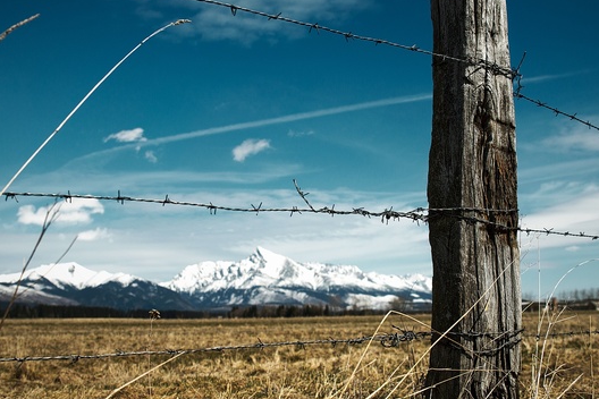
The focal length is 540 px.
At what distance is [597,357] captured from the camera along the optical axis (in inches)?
369

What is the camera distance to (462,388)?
2784 mm

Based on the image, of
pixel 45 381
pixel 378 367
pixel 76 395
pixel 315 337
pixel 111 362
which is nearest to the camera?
pixel 76 395

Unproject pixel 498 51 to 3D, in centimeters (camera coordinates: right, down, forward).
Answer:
(119, -88, 313)

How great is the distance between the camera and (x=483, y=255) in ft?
9.40

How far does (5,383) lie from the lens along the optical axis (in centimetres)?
915

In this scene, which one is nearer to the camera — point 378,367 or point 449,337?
point 449,337

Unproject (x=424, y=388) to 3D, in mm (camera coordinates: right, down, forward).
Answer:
(666, 1001, 2830)

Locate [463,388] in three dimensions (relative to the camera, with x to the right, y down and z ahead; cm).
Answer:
(86, 99, 278)

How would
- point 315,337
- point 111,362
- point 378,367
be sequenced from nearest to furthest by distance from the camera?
point 378,367 < point 111,362 < point 315,337

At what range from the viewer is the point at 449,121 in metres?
2.96

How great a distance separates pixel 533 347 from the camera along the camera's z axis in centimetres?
1040

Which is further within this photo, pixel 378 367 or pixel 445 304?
pixel 378 367

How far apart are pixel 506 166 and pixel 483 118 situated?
0.32m

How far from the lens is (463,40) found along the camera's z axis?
119 inches

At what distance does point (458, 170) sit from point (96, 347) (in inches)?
757

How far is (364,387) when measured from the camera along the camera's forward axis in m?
4.71

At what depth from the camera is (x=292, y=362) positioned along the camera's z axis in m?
10.0

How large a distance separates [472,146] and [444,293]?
814mm

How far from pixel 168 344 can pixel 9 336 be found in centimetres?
1568

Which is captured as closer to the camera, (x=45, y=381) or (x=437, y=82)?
(x=437, y=82)

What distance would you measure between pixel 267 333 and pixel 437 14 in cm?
2713

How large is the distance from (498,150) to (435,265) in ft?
2.48
